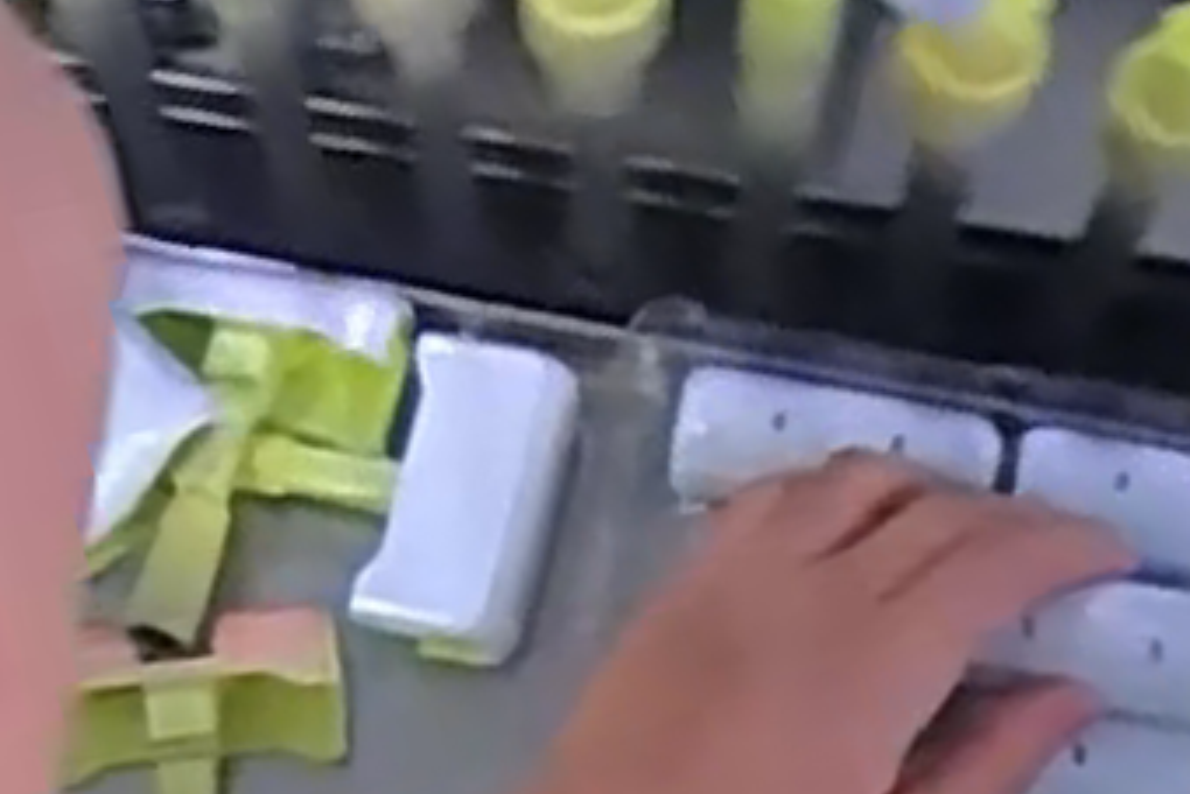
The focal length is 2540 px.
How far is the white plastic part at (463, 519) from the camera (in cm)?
62.5
